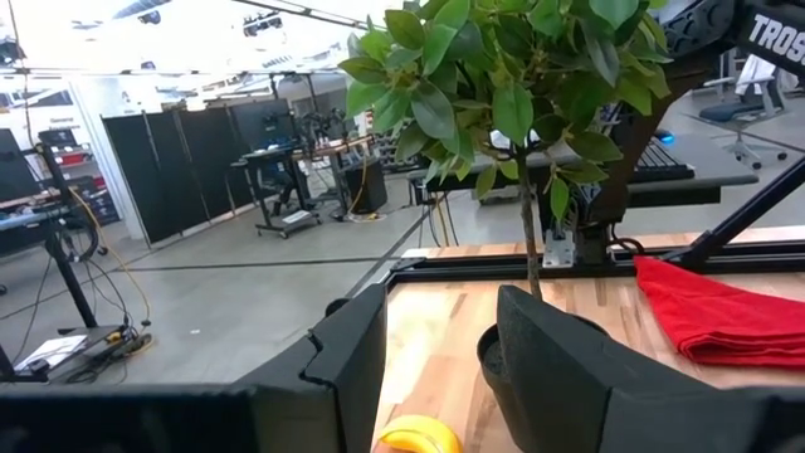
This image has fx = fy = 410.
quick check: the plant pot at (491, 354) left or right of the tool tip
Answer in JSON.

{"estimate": "right"}

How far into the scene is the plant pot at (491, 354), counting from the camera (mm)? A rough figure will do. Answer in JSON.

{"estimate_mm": 444}

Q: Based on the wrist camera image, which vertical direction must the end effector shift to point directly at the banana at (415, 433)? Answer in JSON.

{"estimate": "down"}

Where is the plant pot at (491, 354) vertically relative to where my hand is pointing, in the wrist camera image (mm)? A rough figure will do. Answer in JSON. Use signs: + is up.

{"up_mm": -222}

